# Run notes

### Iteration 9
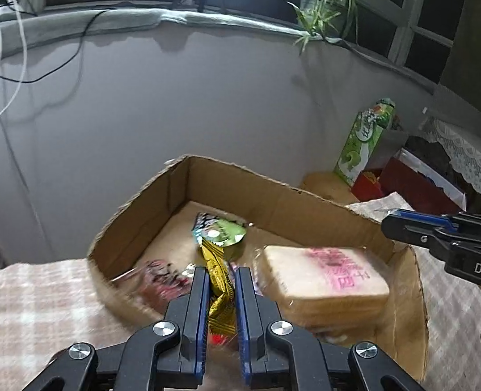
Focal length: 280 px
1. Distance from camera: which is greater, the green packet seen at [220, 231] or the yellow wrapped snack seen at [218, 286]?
the green packet

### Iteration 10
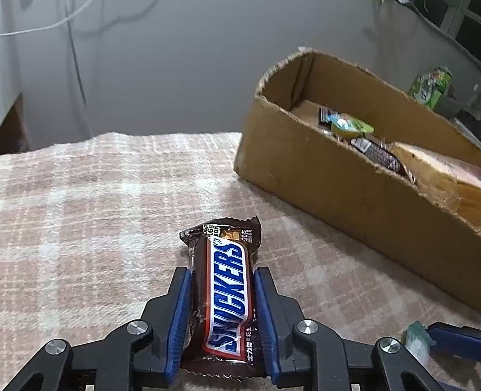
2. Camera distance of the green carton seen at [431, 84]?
0.660 m
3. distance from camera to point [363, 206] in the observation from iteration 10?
0.143 m

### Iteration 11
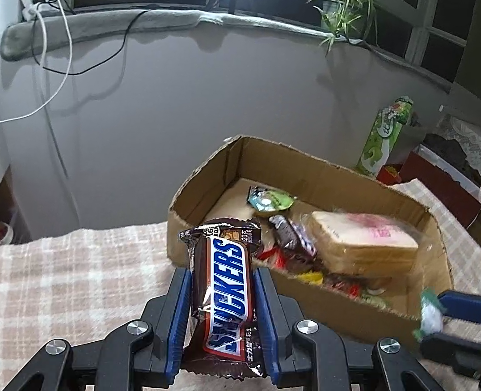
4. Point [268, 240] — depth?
0.264 m

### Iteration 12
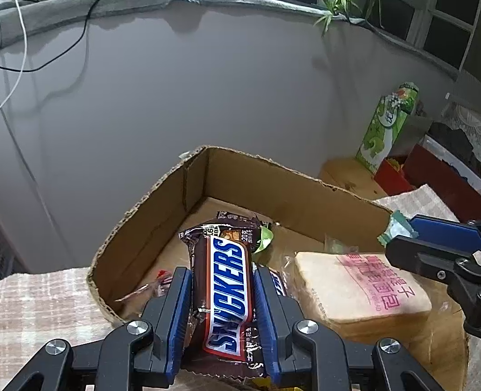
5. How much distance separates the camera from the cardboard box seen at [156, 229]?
0.204 m
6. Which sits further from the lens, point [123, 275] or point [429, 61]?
point [429, 61]
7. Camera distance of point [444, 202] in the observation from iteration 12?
0.641 m
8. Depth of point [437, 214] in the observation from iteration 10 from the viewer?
0.118 m
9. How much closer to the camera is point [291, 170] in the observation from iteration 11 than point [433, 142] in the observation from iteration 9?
0.642 m
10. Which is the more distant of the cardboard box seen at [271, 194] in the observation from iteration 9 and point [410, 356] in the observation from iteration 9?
the cardboard box seen at [271, 194] in the observation from iteration 9
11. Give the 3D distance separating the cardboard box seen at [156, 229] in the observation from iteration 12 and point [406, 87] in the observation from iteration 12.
0.850 m
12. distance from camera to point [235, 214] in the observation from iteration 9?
0.298 m
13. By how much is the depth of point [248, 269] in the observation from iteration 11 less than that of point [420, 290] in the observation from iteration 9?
0.082 m
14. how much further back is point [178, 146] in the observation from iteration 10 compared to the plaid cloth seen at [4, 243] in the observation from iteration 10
0.085 m
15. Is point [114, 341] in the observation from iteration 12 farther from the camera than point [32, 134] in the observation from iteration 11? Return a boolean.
false
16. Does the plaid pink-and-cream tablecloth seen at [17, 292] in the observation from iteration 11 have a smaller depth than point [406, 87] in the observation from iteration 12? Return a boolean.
true
